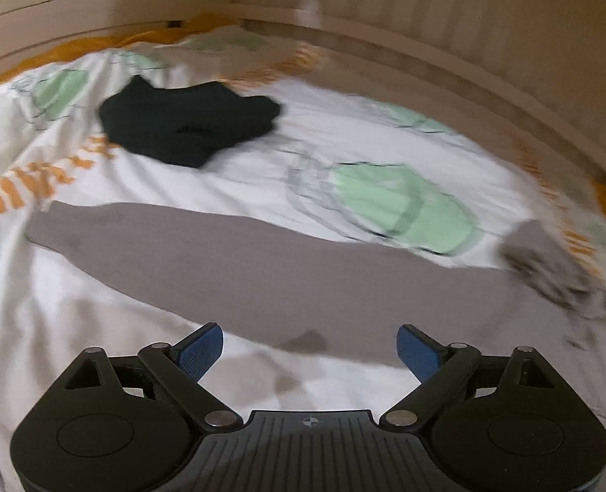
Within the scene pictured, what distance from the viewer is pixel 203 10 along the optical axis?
871 mm

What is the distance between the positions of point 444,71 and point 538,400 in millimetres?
1195

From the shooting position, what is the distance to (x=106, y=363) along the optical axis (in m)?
0.07

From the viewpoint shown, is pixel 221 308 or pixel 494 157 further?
pixel 494 157

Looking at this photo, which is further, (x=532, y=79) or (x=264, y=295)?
(x=532, y=79)

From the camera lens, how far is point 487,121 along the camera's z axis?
0.89 m

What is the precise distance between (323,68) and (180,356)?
1.07m

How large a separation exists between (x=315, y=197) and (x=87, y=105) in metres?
0.42

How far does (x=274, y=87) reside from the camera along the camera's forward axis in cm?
67.9

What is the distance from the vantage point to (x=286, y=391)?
0.18 metres

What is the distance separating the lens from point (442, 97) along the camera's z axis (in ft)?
3.03

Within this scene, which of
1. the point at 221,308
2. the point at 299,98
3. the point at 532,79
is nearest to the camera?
the point at 221,308

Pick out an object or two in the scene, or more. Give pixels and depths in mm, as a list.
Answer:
- leaf-printed white duvet [108, 325]: 175 mm
- black folded garment [186, 119]: 352 mm

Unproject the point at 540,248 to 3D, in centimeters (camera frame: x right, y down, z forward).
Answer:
(36.4, -0.1, 36.7)

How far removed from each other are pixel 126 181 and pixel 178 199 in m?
0.08

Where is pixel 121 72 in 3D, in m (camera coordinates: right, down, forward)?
(-0.361, -0.349, 0.458)

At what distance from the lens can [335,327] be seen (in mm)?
215

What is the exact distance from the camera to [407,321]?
22.9 cm
